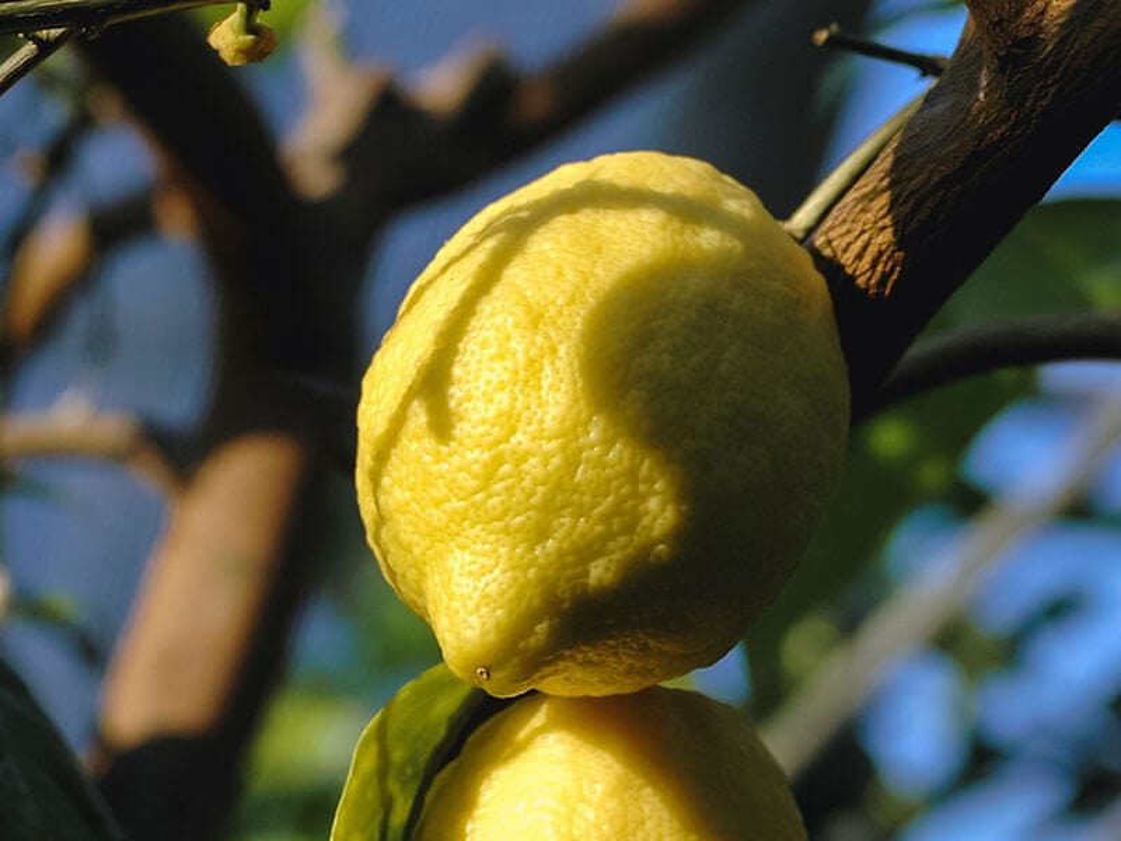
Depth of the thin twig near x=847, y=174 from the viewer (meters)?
0.342 meters
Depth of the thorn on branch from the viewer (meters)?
0.337 meters
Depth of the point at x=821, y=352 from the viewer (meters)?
0.311 meters
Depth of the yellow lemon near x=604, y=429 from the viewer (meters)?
0.298 meters
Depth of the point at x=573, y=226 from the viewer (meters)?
0.315 meters
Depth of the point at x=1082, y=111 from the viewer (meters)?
0.297 meters
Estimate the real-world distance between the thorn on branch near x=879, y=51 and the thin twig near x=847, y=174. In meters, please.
0.020 meters
